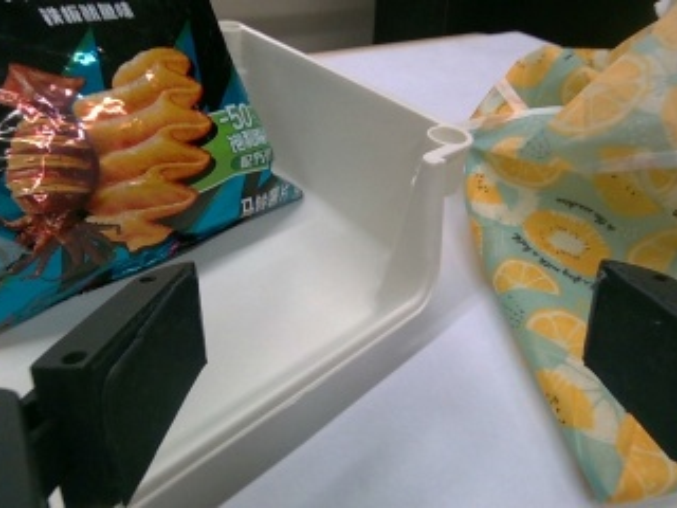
How far is the point at [447, 445] located from the chip bag near [100, 159] (centimetres)? Answer in JSON.

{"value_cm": 17.9}

If I'm looking through this camera, how far away is the chip bag near [100, 159] (centimetres)? Answer in JSON.

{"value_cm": 18.6}

How far does the point at [447, 445] lie from the point of view of this shot (centimetres)? Answer in JSON.

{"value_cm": 17.8}

How far are the point at [235, 56] and the point at [309, 329] from each other (centimetres)? Answer in JSON.

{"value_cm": 18.0}

If you measured from the camera, would the point at [157, 161] or the point at [261, 34] be closer? Answer in JSON.

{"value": "point at [157, 161]"}

